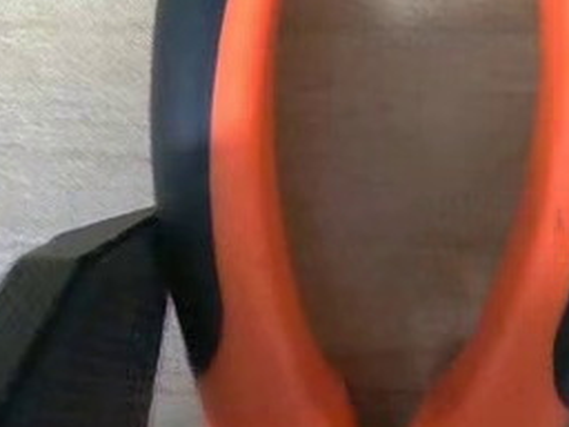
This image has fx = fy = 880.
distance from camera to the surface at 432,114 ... 4.1 inches.
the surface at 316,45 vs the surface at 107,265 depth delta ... 1.0 inches.
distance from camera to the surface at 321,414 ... 3.6 inches.
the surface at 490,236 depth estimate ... 4.1 inches.
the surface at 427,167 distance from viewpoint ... 4.1 inches.
